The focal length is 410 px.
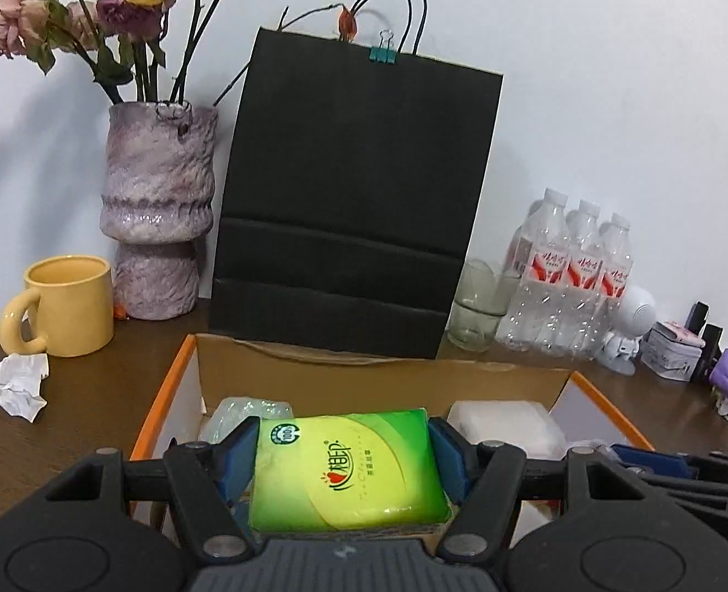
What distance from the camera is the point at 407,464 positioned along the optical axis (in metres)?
0.12

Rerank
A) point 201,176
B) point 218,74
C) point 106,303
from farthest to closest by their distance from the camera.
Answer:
point 218,74, point 201,176, point 106,303

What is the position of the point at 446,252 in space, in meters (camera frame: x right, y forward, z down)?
(0.084, 0.416, -0.045)

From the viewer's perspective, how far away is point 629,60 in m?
0.46

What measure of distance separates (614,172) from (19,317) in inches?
29.46

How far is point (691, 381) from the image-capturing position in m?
0.57

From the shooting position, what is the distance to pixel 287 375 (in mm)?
294

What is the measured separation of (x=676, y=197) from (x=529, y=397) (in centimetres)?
50.6

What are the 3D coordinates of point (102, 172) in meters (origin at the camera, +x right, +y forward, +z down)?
(-0.350, 0.460, -0.174)

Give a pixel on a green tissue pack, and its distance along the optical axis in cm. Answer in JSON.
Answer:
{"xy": [349, 468], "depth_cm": 12.2}

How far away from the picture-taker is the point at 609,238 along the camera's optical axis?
521 mm

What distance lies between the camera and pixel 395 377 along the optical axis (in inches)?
12.14

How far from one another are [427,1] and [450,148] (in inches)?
9.15

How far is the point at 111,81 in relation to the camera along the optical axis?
0.31 metres

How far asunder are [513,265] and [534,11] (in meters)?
0.37

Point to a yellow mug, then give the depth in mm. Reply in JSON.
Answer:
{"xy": [68, 306], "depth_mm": 304}

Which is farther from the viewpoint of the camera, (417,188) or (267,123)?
(417,188)

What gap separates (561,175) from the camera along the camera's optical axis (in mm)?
517

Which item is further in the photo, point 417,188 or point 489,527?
point 417,188
